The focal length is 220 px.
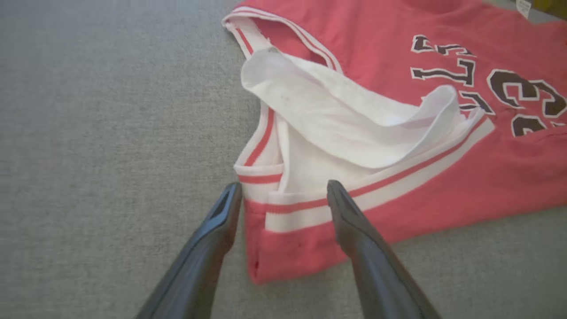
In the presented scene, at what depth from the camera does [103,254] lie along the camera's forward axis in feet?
0.32

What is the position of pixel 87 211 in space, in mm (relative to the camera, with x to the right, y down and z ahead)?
(-96, 21, 102)

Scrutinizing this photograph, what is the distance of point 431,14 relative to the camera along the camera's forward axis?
0.704 ft

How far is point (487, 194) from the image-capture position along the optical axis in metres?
0.13

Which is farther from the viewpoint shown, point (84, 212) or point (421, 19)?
point (421, 19)

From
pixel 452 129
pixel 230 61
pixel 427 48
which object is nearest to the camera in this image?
pixel 452 129

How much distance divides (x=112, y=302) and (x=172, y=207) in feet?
0.16

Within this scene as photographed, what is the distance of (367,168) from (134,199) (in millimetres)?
125

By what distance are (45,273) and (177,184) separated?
0.228ft

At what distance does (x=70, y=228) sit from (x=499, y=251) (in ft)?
0.80

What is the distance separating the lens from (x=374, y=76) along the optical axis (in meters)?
0.16

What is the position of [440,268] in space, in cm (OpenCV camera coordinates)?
(9.2, 5.8, 12.3)

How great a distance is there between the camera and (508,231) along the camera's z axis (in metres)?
0.14

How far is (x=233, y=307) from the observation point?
0.10m

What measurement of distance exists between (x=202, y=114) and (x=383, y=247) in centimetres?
11.8

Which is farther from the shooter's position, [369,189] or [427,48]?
[427,48]

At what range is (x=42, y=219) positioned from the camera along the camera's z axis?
98 millimetres

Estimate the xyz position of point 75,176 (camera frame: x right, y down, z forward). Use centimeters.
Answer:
(-10.7, 0.4, 10.7)

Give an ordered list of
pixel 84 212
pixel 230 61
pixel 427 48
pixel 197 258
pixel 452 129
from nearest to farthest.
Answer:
1. pixel 197 258
2. pixel 84 212
3. pixel 452 129
4. pixel 230 61
5. pixel 427 48

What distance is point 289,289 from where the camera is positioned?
0.351 feet

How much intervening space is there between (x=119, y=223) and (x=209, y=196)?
0.04 m

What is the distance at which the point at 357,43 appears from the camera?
173 mm

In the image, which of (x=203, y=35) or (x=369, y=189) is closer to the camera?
(x=369, y=189)
